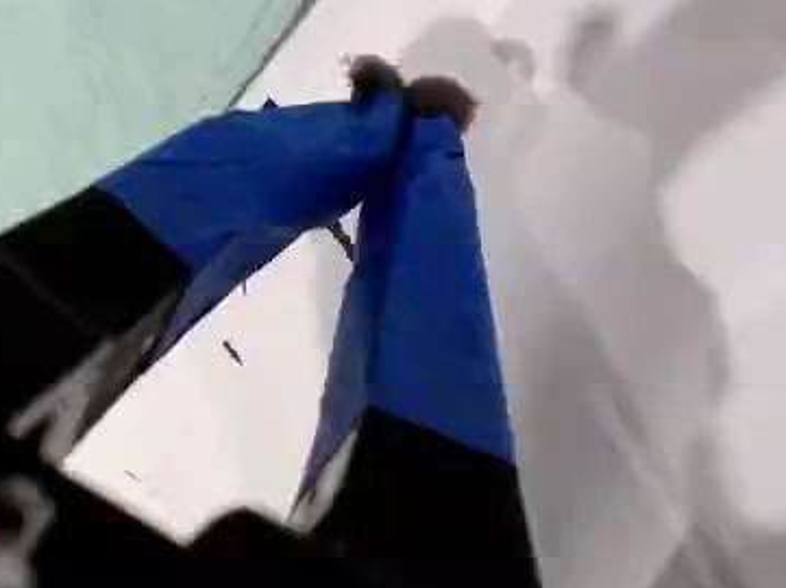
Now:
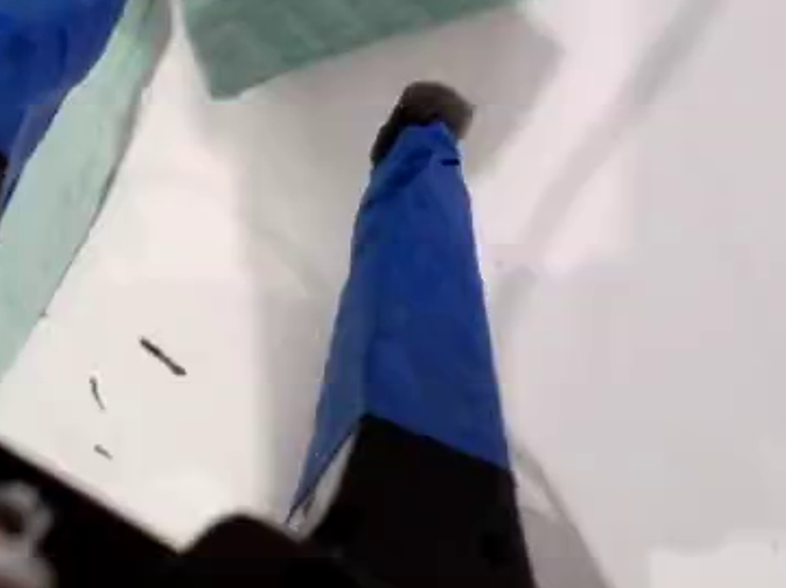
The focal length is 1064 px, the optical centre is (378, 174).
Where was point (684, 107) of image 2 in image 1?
out of view
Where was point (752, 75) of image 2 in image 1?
out of view
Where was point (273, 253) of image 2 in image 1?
[523, 188]
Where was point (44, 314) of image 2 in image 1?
hidden
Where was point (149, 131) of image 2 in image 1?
out of view
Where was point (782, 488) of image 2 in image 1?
out of view
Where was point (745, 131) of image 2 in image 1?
out of view
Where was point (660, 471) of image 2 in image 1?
out of view
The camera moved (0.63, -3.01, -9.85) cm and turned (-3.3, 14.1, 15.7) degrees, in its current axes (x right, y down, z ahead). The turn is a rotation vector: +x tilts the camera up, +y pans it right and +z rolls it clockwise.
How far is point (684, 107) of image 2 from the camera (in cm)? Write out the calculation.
Match in image 1: out of view, so can't triangulate
Estimated depth ≈ 24.1 cm
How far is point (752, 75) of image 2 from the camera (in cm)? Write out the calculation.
Match in image 1: out of view, so can't triangulate
Estimated depth ≈ 23.5 cm
